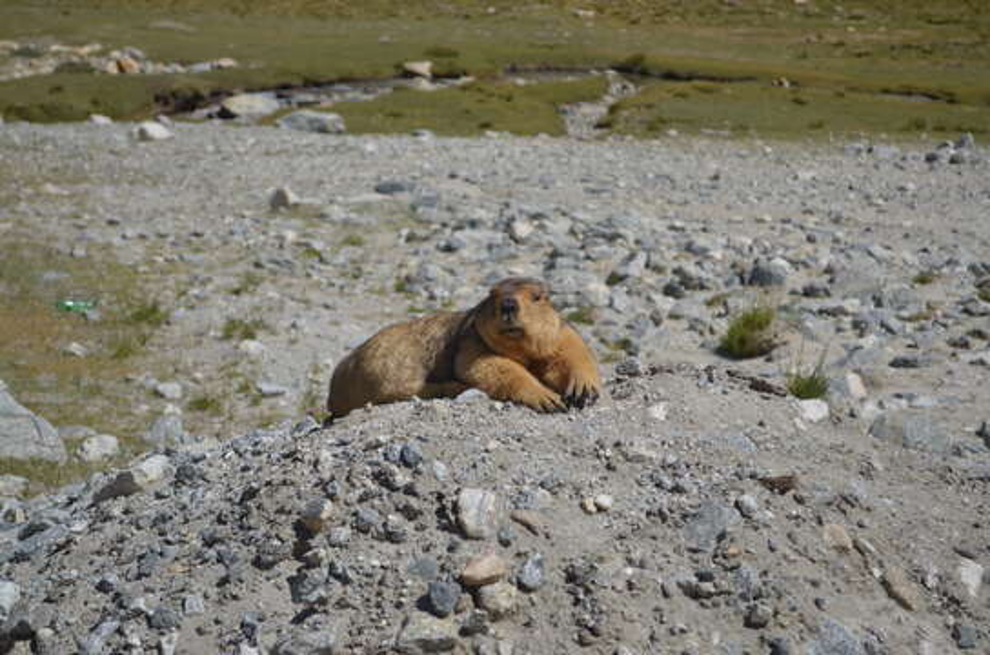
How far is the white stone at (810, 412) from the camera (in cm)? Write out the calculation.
Edges: (797, 410), (829, 410)
True size ≈ 28.4 cm
Apparent size = 829 - 797 = 32 px
Focal length ≈ 960 px
Depth = focal length * true size / apparent size = 960 * 28.4 / 32 = 852.0 cm
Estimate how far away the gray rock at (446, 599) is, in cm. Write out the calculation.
Edges: (443, 580), (443, 617)
True size ≈ 21.5 cm
Apparent size = 617 - 580 = 37 px
Depth = focal length * true size / apparent size = 960 * 21.5 / 37 = 557.8 cm
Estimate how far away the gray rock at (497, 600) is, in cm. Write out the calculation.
Edges: (475, 599), (519, 599)
True size ≈ 26.1 cm
Apparent size = 519 - 475 = 44 px
Depth = focal length * true size / apparent size = 960 * 26.1 / 44 = 569.5 cm
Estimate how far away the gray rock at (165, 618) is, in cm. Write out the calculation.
Edges: (146, 618), (181, 618)
True size ≈ 21.6 cm
Apparent size = 181 - 146 = 35 px
Depth = focal length * true size / apparent size = 960 * 21.6 / 35 = 592.5 cm
